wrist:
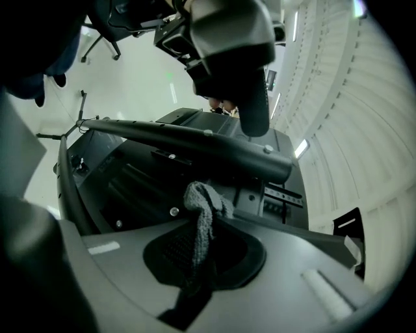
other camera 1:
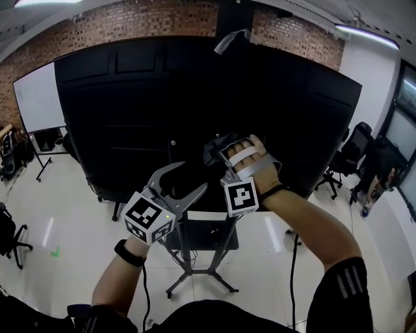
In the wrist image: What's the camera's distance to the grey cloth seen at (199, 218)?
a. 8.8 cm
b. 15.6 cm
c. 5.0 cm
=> a
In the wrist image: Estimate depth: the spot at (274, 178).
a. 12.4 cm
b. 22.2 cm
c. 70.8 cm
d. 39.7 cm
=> a
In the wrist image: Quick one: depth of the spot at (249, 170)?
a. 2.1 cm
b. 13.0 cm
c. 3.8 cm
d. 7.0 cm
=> b
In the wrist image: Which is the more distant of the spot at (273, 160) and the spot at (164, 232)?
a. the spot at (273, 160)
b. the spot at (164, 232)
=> a
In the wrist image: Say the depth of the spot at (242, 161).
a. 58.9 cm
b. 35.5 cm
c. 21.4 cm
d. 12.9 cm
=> d
